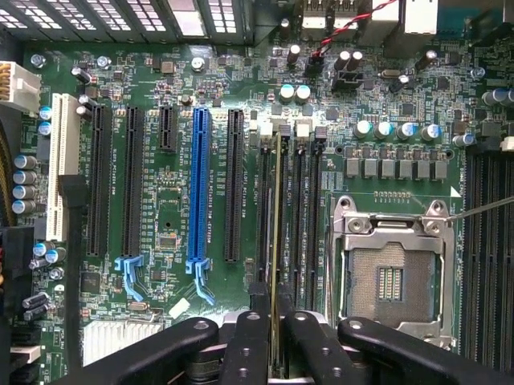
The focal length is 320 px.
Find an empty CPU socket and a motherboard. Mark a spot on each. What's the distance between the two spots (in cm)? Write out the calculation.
Empty CPU socket: pixel (394, 272), depth ≈ 18.8 cm
Motherboard: pixel (177, 265), depth ≈ 19.3 cm
Offset across the image ≈ 13.1 cm
Depth offset = 19.3 - 18.8 = 0.5 cm
Straight-line distance = √(offset across the image² + depth offset²) = √(13.1² + 0.5²) = 13.1 cm
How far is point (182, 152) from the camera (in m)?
0.194
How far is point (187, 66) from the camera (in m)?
0.195
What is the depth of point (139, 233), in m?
0.193
